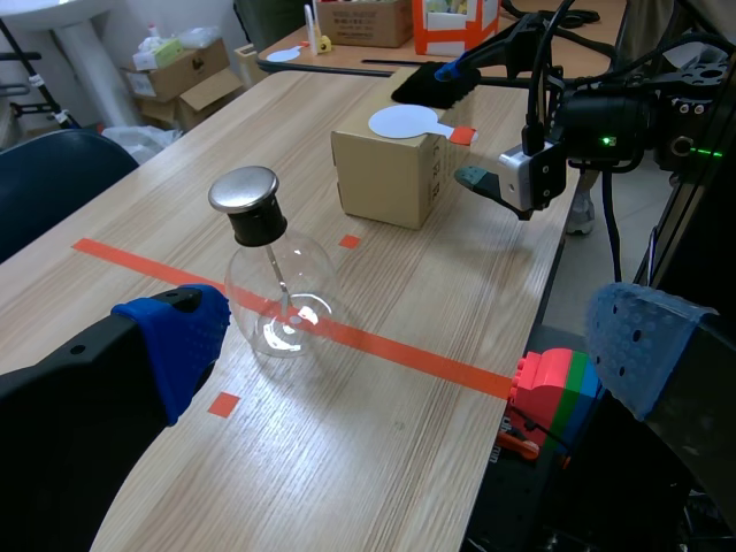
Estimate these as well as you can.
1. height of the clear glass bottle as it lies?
about 0.154 m
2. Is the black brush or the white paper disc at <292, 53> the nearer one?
the black brush
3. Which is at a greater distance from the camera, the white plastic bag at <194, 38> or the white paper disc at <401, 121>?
the white plastic bag
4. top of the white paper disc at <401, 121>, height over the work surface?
about 0.104 m
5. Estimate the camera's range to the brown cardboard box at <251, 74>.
about 2.040 m
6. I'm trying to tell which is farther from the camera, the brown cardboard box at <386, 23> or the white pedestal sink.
the white pedestal sink
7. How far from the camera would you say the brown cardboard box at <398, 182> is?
about 0.463 m
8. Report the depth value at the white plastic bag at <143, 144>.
about 1.999 m
